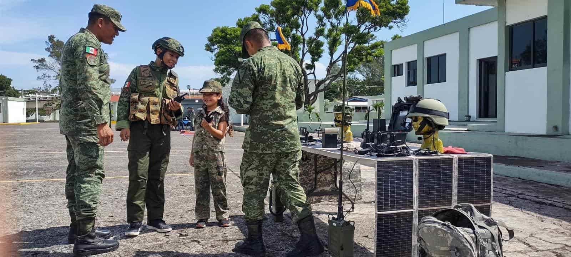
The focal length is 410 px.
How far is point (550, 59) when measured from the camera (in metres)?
10.4

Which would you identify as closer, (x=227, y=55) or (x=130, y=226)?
(x=130, y=226)

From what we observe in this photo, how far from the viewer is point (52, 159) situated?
32.8 feet

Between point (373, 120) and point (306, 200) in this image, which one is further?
point (373, 120)

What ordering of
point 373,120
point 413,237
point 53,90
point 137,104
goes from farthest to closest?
1. point 53,90
2. point 373,120
3. point 137,104
4. point 413,237

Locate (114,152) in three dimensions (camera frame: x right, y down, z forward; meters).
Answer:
(-4.74, 0.67, 11.51)

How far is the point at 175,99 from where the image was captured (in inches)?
156

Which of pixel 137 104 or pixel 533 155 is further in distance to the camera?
pixel 533 155

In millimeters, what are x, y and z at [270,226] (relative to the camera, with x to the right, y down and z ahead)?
(-153, 1009, 4270)

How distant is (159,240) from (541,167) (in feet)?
22.8

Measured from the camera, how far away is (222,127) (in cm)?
417

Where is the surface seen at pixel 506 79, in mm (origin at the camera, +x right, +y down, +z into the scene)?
(6357, -1411, 11922)

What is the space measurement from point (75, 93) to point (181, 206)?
7.24 feet

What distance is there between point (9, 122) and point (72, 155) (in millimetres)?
49572

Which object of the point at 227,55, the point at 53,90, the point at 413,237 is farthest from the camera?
the point at 53,90

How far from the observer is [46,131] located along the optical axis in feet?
76.4

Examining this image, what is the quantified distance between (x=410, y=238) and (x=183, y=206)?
2980 millimetres

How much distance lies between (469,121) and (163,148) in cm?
1691

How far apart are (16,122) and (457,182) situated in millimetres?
51766

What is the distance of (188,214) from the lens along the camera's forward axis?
469 cm

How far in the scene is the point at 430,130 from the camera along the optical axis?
12.3 feet

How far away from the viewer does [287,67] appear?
131 inches

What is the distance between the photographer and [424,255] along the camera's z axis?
2.76 m
